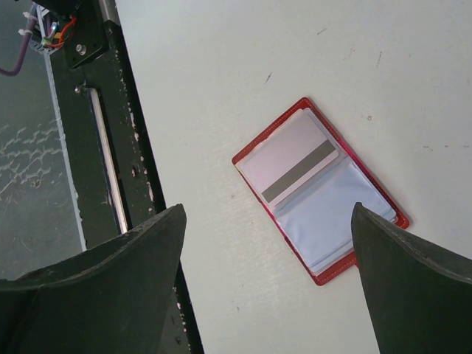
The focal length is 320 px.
> Determine whether the card holder at (319, 192) or the black rail at (96, 110) is closer to the gripper's fingertip.
The card holder.
